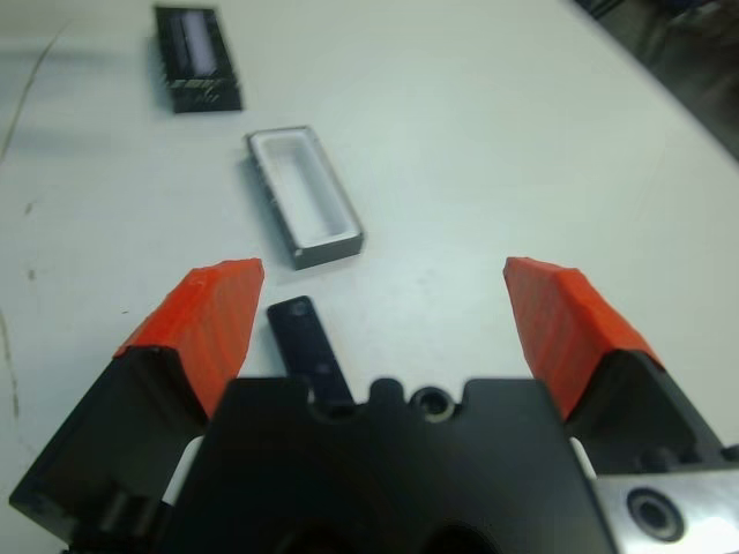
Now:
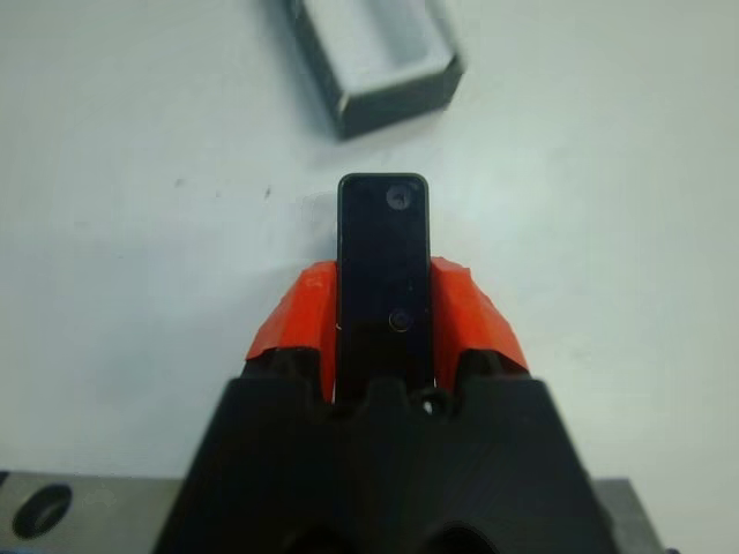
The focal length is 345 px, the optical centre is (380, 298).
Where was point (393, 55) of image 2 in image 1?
[327, 230]
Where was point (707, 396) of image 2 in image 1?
hidden
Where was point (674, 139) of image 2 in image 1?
[490, 274]
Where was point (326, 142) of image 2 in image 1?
[286, 270]
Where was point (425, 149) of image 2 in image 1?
[346, 276]
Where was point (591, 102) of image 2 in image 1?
[442, 253]
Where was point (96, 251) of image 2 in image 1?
[129, 332]
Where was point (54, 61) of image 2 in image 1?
[115, 214]
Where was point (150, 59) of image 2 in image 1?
[180, 219]
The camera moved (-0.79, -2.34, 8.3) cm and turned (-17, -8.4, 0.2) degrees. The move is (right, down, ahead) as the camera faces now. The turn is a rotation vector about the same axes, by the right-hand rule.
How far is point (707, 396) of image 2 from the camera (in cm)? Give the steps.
Match in image 1: hidden, so can't triangulate
Estimated depth ≈ 13.3 cm
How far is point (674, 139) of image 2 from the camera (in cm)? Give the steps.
Match in image 1: (490, 274)
Lens distortion: small
Without the rotation = (490, 274) rotated by (17, 8.4, -0.2) degrees = (559, 160)
Disparity in x = 559 - 674 = -115 px
Pixels from centre = 559 - 380 = 179 px
Depth = (focal length * move right - pixels from centre * move ahead) / disparity = (345 * (-0.79) - 179 * 8.3) / (-115) = (-272.55 - 1485.7) / (-115) = -1758.25 / (-115) = 15.3 cm
